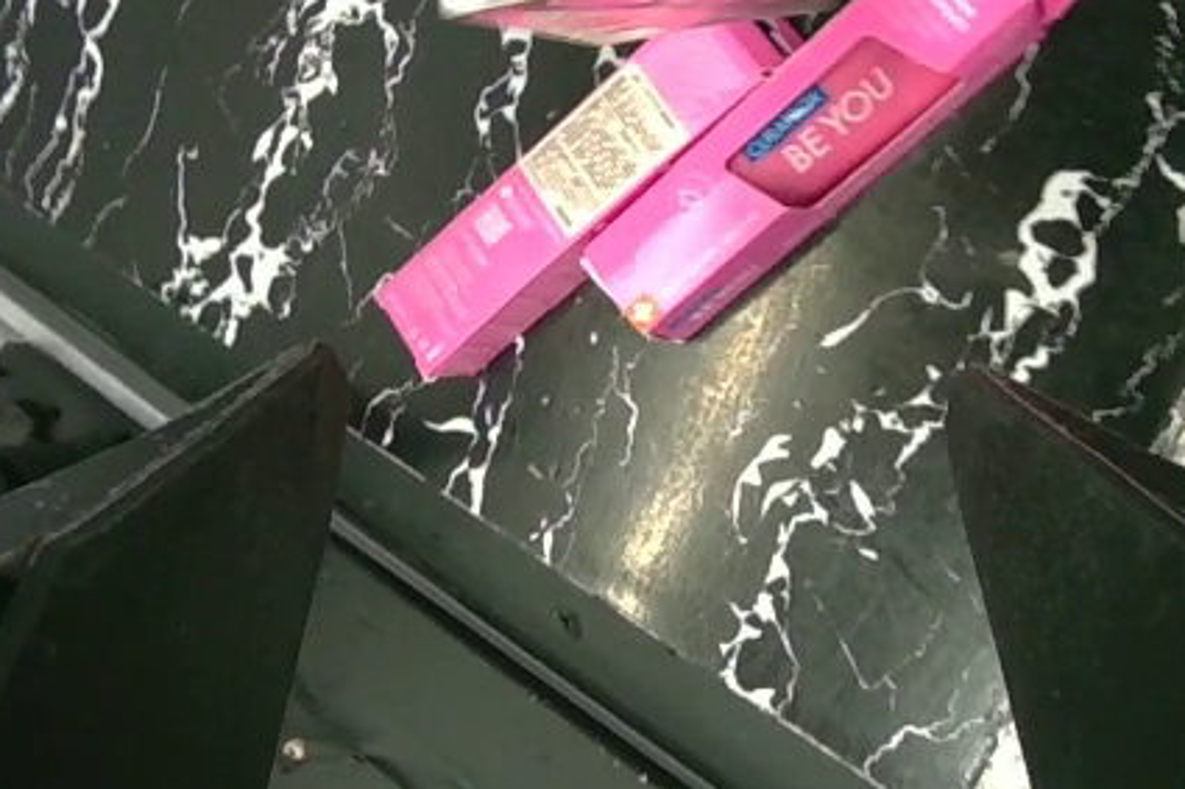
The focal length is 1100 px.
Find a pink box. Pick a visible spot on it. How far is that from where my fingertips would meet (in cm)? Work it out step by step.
Where the fingertips would meet: pixel (633, 397), depth ≈ 14.9 cm
Pink box: pixel (954, 12), depth ≈ 32.7 cm
Ahead = object depth - fingertip depth = 32.7 - 14.9 = 17.8 cm
Right of the fingertips ≈ 9.4 cm
Down from the fingertips ≈ -9.2 cm
Total distance = √(ahead² + right² + down²) = √(17.8² + 9.4² + (-9.2)²) = 22.1 cm
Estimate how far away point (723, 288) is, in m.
0.363
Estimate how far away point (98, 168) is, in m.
0.503
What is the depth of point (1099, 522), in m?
0.097
